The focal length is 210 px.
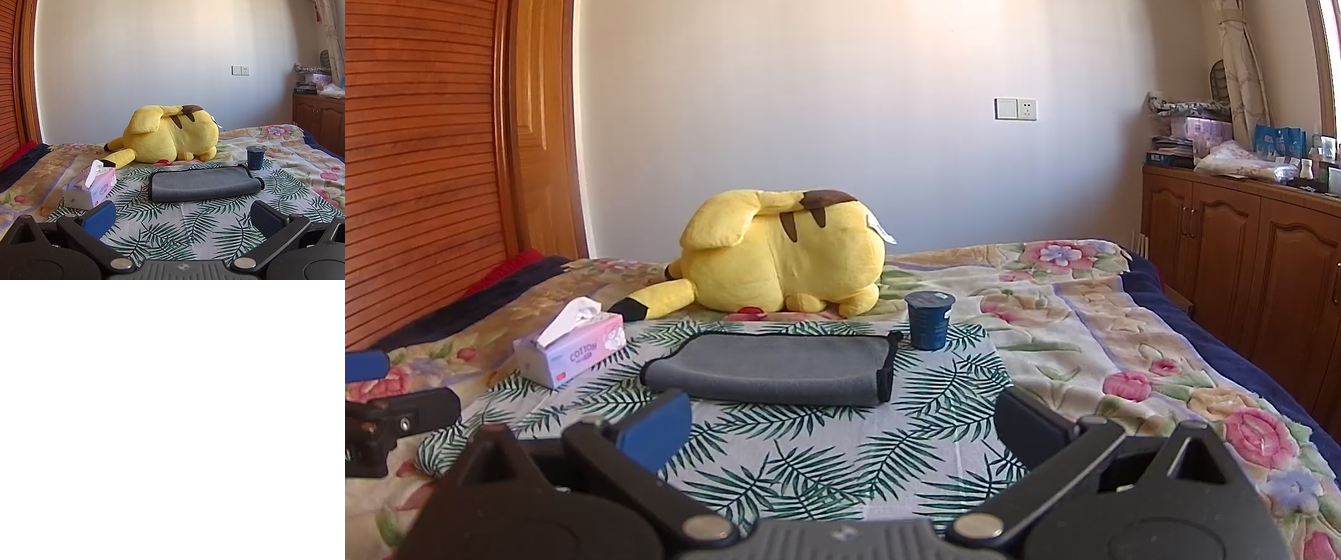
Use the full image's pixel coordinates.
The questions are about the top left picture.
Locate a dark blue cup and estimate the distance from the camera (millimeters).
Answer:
(255, 157), 629 millimeters

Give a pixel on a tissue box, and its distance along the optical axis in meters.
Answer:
(91, 190), 0.445 meters

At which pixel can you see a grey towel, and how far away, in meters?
[205,185], 0.527 meters

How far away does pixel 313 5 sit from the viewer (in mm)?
1570

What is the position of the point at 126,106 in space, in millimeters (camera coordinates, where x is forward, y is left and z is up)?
(1795, 401, 296)

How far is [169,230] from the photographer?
37.8cm

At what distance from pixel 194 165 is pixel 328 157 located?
60.1 cm

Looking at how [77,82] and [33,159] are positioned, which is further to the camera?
[77,82]

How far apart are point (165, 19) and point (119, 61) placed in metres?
0.550

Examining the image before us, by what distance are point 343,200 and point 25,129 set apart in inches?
49.48

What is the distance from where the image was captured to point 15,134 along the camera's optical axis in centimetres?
76.2

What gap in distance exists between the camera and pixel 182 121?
0.825m

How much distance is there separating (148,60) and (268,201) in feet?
5.163

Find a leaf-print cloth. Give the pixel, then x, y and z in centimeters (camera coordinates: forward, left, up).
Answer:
(182, 226), at (39.0, -1.9, -17.0)

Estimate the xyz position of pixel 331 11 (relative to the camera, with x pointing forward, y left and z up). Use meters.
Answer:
(1.243, -1.454, 1.256)

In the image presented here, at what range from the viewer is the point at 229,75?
1.775 m

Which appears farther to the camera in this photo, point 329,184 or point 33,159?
point 33,159

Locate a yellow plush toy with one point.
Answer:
(171,138)

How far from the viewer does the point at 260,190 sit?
496 mm

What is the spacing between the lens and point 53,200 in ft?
1.672

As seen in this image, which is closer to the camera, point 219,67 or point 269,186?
point 269,186

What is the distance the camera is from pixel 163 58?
1714 millimetres
